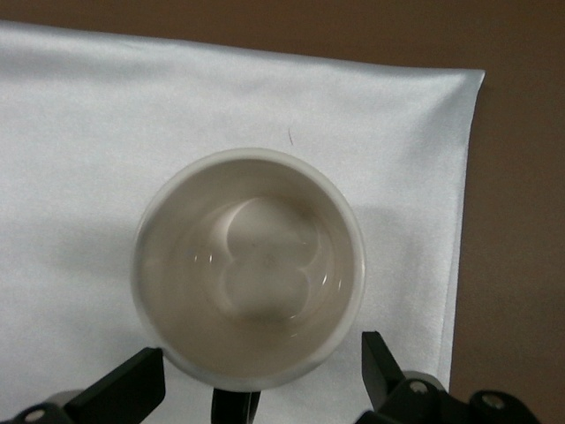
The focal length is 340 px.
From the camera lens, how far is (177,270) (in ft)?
0.589

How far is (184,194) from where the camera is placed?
6.91 inches

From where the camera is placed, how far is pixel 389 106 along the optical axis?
224mm

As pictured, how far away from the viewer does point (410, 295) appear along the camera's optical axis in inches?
8.12

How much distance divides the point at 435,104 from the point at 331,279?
13.1 centimetres

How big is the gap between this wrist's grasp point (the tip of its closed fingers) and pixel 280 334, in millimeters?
36

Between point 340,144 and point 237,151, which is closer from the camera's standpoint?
point 237,151

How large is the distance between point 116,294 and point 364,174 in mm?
179

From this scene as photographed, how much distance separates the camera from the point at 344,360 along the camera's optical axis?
0.206 m

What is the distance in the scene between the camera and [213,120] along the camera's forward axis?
0.233 metres

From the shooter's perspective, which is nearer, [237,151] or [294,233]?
[237,151]

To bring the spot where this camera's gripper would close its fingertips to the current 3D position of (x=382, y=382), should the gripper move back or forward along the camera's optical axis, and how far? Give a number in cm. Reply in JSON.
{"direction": "back", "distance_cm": 4.7}

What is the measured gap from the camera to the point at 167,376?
21.2 centimetres

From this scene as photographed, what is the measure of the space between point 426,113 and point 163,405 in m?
0.248

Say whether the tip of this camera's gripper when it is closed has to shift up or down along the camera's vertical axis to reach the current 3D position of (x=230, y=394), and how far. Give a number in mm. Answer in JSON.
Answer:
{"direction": "down", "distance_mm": 24}

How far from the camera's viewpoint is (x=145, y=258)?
15.9 centimetres

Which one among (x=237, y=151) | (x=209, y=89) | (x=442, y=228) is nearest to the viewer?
(x=237, y=151)

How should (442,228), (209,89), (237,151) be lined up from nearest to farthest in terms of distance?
(237,151)
(442,228)
(209,89)

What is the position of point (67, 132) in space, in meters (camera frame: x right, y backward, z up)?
(-0.154, -0.240, 0.057)

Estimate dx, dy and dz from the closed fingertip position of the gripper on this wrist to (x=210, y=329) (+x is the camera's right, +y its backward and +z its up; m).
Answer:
(-0.028, -0.017, -0.001)

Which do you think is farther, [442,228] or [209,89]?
[209,89]

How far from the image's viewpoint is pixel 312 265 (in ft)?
0.685

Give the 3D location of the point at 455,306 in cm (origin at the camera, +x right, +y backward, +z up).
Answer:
(10.5, -20.9, -5.8)

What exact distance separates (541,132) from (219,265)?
0.741 ft

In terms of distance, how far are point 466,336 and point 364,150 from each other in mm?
132

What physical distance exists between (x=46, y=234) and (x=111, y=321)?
2.98 inches

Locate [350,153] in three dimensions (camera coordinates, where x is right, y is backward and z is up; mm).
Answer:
(43, -223, 39)
